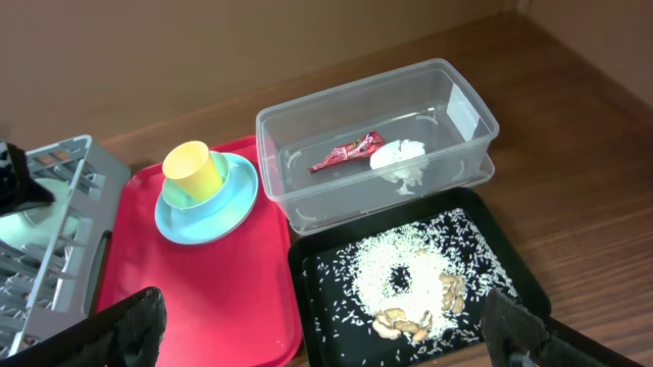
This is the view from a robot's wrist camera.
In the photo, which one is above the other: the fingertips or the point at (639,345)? In the photo, the fingertips are above the point at (639,345).
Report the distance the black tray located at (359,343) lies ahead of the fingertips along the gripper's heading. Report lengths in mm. Estimated 209 mm.
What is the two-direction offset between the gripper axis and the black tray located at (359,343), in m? Go 0.042 m to the right and 0.269 m down.
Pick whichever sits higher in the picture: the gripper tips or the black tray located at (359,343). In the picture, the gripper tips appear higher than the black tray located at (359,343).
